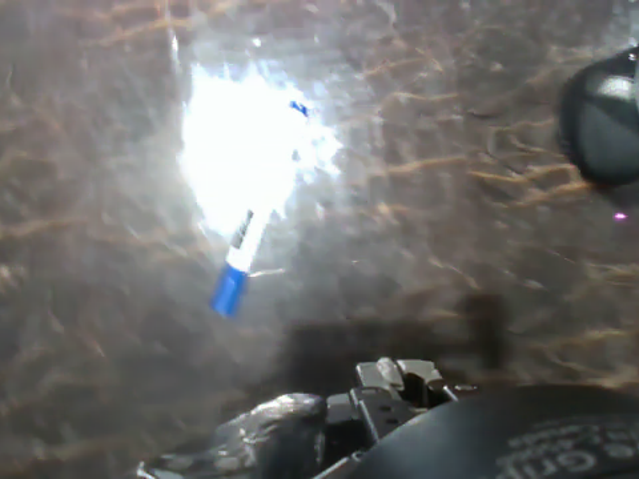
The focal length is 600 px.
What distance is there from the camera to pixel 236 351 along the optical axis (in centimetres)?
39.8

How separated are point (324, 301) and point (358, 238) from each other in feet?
0.156

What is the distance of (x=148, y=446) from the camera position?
395mm

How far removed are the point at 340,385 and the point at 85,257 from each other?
188 mm

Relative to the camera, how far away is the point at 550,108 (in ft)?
1.350

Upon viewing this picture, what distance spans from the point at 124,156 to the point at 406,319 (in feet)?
0.709

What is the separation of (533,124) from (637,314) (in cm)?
14.6

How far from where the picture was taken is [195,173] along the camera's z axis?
1.295 feet

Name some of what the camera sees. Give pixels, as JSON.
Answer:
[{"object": "pen holder", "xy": [627, 120]}]

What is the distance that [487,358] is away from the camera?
0.410 meters

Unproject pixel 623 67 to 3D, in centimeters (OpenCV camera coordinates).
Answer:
(18.5, -10.5, 37.8)

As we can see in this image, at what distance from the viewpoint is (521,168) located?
1.346 ft

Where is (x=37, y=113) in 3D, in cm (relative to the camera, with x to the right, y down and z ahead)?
(-18.4, -8.2, 38.7)

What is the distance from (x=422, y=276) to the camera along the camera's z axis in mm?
406

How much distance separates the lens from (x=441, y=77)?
406 mm
